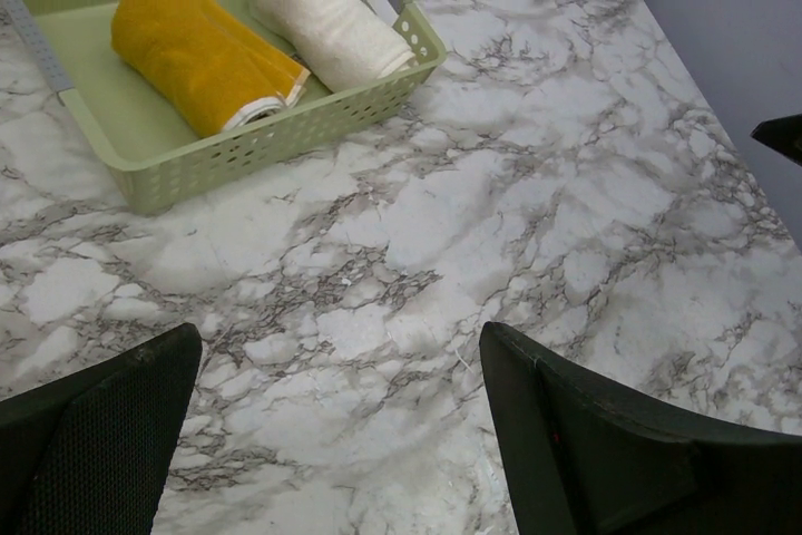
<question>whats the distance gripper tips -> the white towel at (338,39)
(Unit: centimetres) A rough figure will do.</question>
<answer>33 centimeters.</answer>
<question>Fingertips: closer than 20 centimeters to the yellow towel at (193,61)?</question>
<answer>No.</answer>
